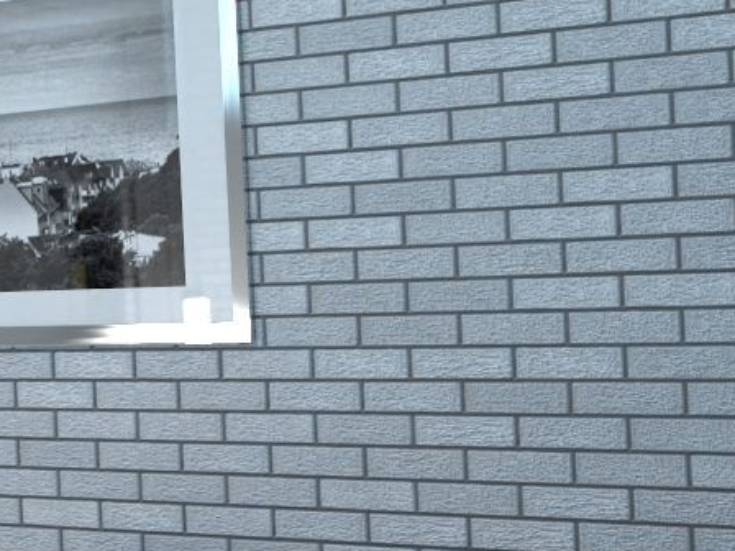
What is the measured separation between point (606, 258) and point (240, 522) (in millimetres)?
1052

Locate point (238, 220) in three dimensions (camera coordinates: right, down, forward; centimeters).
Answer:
(-29, -12, 328)

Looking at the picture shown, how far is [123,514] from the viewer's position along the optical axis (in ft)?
11.4

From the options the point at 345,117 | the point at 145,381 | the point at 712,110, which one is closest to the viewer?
the point at 712,110

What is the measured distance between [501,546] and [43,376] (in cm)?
122

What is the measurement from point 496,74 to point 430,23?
0.61ft

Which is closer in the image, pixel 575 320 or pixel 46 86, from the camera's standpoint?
pixel 575 320

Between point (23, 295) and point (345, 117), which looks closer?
point (345, 117)

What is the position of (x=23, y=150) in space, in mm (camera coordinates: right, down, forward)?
(-836, -306, 3526)

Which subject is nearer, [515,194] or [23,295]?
[515,194]

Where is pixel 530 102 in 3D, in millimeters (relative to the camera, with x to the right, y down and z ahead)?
(337, -358, 2997)

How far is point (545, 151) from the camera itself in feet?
9.80

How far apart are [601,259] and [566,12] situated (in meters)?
0.51

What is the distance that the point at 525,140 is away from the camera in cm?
301

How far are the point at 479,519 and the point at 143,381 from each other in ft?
2.88

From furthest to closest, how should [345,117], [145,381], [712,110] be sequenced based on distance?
[145,381], [345,117], [712,110]

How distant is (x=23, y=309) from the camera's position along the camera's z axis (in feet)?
11.6

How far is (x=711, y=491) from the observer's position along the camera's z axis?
288 cm

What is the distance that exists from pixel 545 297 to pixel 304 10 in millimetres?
836

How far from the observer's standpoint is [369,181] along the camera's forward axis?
124 inches

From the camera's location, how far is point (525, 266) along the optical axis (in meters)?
3.02

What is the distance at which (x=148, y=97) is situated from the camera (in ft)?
11.1

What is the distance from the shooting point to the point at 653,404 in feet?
9.58
